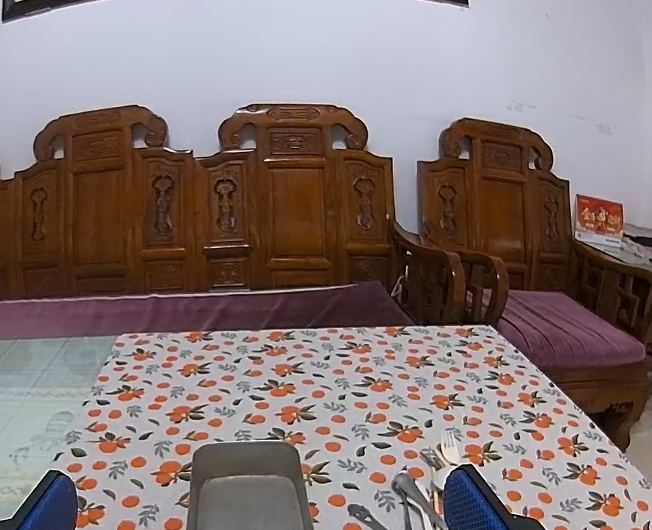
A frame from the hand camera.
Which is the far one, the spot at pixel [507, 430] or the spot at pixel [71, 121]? The spot at pixel [71, 121].
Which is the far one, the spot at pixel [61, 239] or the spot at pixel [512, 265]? The spot at pixel [512, 265].
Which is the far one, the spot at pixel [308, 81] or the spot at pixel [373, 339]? The spot at pixel [308, 81].
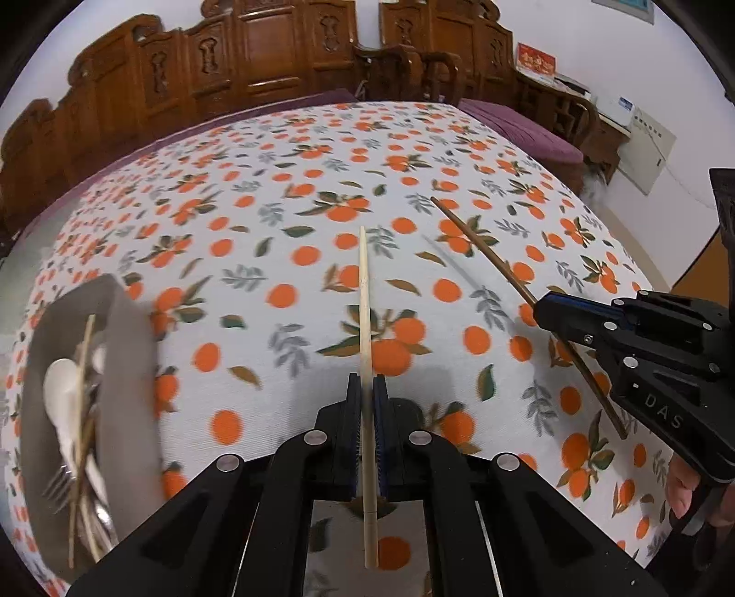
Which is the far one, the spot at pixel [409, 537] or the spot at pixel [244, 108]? The spot at pixel [244, 108].
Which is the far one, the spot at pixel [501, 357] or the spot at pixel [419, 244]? The spot at pixel [419, 244].
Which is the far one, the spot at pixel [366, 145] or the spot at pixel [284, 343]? The spot at pixel [366, 145].
